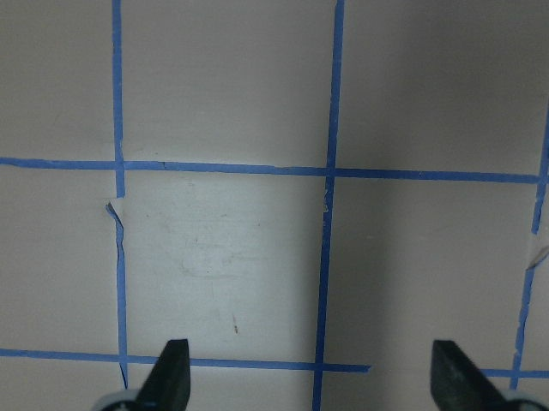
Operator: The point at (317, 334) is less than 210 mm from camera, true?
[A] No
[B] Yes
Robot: [A]
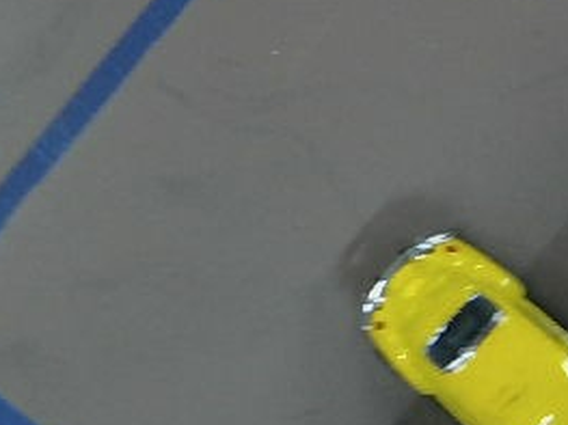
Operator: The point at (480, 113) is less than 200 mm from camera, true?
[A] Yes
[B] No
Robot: [B]
